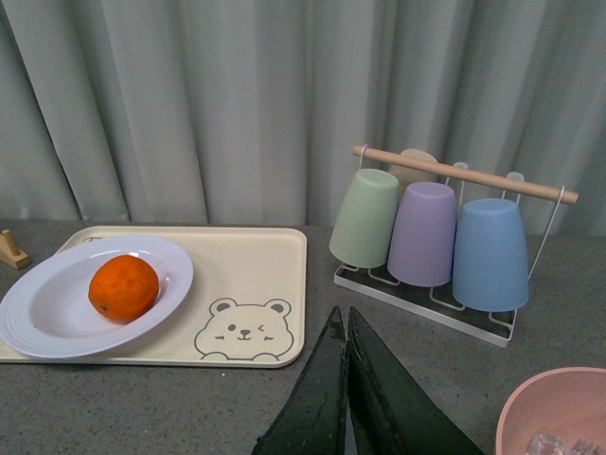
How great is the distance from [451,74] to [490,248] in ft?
0.973

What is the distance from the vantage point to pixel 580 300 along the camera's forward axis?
0.515 m

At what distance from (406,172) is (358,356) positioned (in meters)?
0.442

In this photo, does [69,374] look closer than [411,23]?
Yes

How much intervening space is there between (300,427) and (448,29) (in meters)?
0.578

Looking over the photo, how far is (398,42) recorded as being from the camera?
0.559 meters

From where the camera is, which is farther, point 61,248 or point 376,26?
point 61,248

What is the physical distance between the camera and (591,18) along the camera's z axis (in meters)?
0.514

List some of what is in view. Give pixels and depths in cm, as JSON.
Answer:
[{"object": "cup rack", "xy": [464, 174], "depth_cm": 44.7}, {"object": "pink bowl", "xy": [560, 412], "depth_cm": 31.5}]

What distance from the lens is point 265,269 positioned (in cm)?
56.8

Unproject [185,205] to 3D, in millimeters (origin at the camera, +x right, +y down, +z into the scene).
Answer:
(-207, -47, 657)

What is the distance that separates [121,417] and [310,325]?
0.225 metres

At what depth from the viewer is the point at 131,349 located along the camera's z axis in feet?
1.426

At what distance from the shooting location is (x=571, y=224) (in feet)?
2.198

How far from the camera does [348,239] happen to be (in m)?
0.470

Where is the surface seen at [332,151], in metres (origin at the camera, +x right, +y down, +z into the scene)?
(0.048, -0.133, 0.621)

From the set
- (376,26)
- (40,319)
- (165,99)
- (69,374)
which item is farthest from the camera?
(165,99)

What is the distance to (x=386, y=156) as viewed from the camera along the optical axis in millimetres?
492
